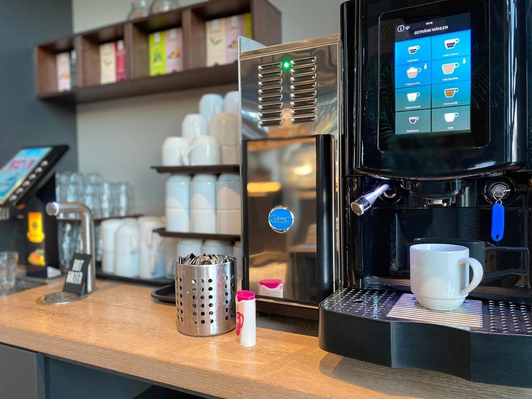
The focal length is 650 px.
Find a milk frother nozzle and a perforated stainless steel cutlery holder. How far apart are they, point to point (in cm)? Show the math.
Milk frother nozzle: pixel (368, 199), depth ≈ 100.6 cm
Perforated stainless steel cutlery holder: pixel (205, 295), depth ≈ 113.6 cm
Difference across the image ≈ 31.2 cm
Depth difference = 113.6 - 100.6 = 13.0 cm
Total distance = √(difference across the image² + depth difference²) = √(31.2² + 13.0²) = 33.8 cm
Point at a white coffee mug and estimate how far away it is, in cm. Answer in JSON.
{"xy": [442, 275], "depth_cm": 96.7}
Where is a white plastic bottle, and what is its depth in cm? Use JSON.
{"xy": [245, 318], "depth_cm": 109.1}
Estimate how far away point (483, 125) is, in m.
0.971
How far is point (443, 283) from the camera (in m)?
0.969
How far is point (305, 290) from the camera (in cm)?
114.3
